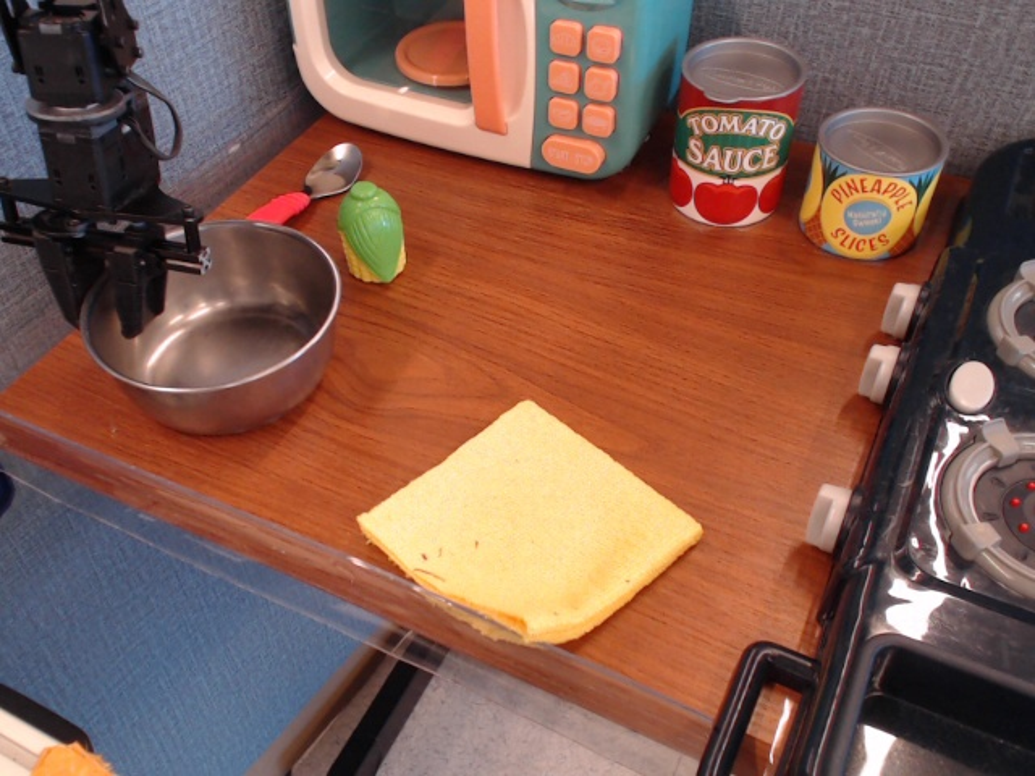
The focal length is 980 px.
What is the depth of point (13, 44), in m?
0.403
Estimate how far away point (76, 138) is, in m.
0.418
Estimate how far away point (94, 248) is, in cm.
45.7
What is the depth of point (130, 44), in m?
0.426
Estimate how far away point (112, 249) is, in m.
0.455
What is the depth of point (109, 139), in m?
0.425
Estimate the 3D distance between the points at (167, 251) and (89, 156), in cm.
5.2
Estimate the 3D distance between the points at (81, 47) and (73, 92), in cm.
2.0
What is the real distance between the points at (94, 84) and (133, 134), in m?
0.037
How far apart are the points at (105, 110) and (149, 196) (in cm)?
4.8
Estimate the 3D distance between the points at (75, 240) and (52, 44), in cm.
9.4
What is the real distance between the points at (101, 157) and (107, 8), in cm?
6.2
